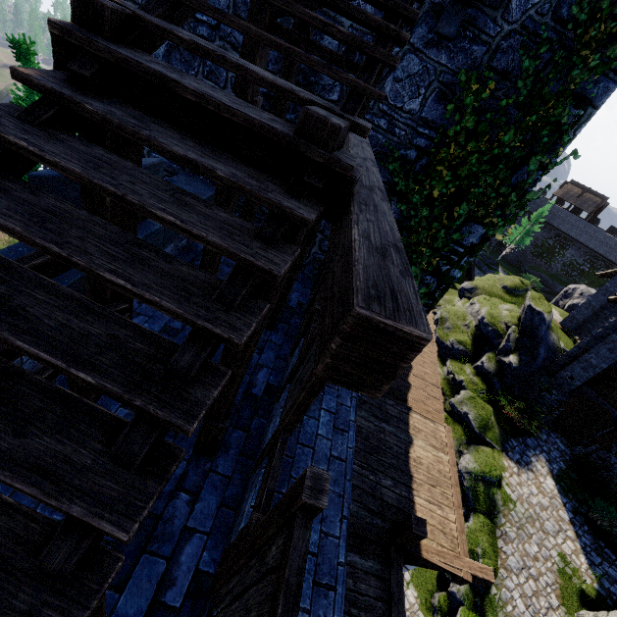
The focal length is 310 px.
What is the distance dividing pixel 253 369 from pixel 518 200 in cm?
605

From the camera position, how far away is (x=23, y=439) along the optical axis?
113 centimetres

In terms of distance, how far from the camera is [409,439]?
30.5 ft

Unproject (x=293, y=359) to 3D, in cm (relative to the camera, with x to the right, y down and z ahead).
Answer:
(-22, 77, 474)

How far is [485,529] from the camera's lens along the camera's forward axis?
12.8 metres

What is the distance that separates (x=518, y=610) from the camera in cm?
1125

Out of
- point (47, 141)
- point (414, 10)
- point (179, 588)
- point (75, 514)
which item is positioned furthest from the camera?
point (179, 588)

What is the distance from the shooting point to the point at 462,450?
1546cm

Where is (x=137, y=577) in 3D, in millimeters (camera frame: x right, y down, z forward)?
(-1616, 2549, 2979)

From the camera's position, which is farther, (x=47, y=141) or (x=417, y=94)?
(x=417, y=94)

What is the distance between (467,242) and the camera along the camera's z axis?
6.79 m

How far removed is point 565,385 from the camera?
55.8 feet

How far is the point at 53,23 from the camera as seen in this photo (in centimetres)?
166

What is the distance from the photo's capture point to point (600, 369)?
15.8 metres

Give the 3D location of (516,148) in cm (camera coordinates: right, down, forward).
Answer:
(379, -291, 571)

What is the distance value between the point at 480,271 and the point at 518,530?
3523 centimetres

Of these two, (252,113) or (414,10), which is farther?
(414,10)

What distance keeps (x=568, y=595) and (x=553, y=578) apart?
572mm

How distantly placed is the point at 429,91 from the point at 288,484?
6.58m

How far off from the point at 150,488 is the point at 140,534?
9.46ft

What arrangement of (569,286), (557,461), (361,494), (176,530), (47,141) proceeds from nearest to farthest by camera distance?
1. (47,141)
2. (176,530)
3. (361,494)
4. (557,461)
5. (569,286)

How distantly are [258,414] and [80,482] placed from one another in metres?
3.77

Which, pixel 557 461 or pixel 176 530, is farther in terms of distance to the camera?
pixel 557 461
